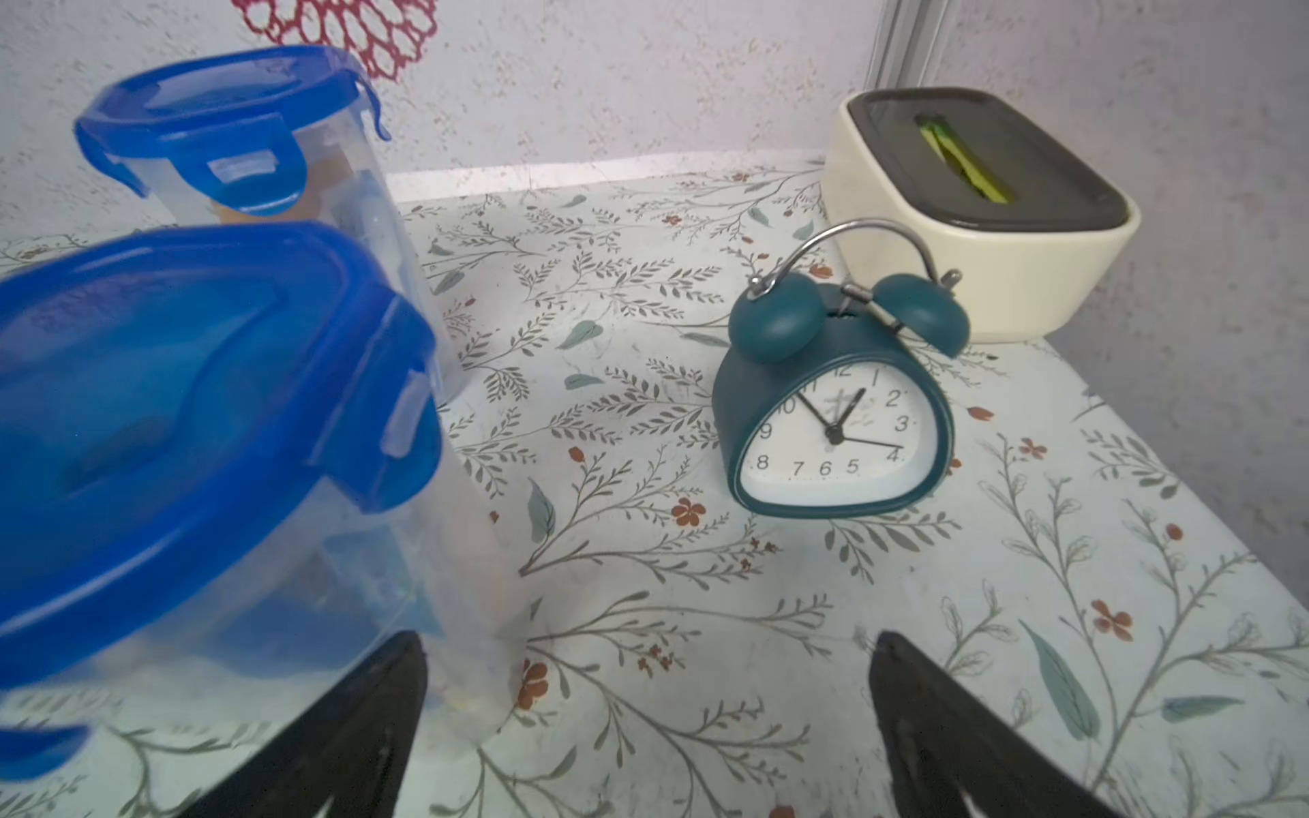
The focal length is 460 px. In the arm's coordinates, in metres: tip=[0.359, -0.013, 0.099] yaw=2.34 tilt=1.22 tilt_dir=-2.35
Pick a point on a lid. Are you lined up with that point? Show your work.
Lid: at (215, 359)
Spot straight below the gripper: (665, 741)
Gap right in the picture ~ -0.085 m
Gap up in the picture ~ 0.038 m
Picture right, in the arm's axes = (cos(yaw), sin(yaw)) = (cos(2.34), sin(2.34)) = (-0.696, 0.718)
Picture up, in the arm's axes = (-sin(yaw), cos(yaw)) = (-0.718, -0.696)
Move = gap right * picture right + gap up * picture up = -0.085 * (-0.696, 0.718) + 0.038 * (-0.718, -0.696) = (0.032, -0.087) m
New position = tip + move = (0.359, -0.013) + (0.032, -0.087) = (0.391, -0.100) m
Distance to move = sqrt(0.032**2 + (-0.087)**2) = 0.093 m
Lined up (within 0.02 m)? 0.093 >= 0.02, so no
